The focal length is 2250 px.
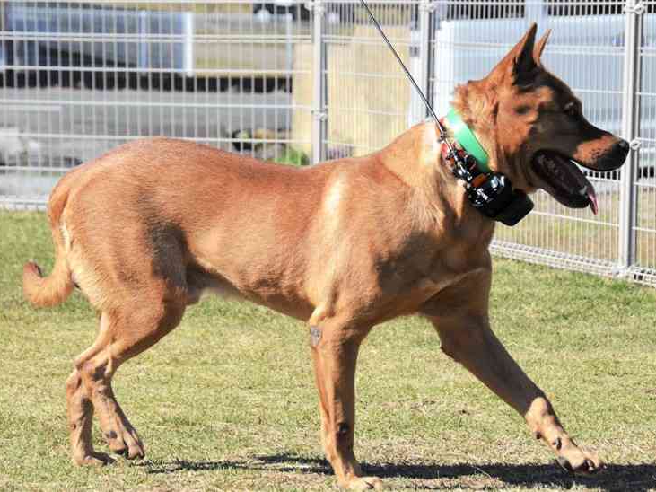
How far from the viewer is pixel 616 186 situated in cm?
1678

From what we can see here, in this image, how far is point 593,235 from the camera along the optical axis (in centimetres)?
1732

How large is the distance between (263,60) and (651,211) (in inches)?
227

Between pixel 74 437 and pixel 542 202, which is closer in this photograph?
pixel 74 437

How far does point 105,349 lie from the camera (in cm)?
957

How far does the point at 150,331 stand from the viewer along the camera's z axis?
9364mm

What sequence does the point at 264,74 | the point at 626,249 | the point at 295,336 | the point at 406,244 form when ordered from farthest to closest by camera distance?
the point at 264,74, the point at 626,249, the point at 295,336, the point at 406,244

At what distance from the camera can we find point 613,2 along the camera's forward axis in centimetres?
1651

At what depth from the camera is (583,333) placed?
14.2m

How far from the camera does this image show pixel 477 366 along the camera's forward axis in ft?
31.0

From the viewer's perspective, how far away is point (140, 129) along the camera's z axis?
21719 millimetres

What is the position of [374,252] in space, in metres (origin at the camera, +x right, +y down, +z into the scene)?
(0.18, 0.03, 8.75)

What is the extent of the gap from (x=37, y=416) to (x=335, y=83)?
993 cm

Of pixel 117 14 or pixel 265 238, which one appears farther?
pixel 117 14

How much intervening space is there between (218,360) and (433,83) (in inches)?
257

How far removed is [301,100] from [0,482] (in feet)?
41.4

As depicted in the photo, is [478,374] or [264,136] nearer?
[478,374]

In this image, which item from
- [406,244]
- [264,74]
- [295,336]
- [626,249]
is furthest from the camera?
[264,74]

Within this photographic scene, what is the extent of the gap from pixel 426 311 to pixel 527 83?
3.88 ft

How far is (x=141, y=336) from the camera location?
9371 mm

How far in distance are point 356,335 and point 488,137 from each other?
0.97m

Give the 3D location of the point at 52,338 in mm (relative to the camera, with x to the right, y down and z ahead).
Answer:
(-1705, 575, 13914)

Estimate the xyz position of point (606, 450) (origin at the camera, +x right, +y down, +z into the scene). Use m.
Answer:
(1.24, 0.91, 10.04)
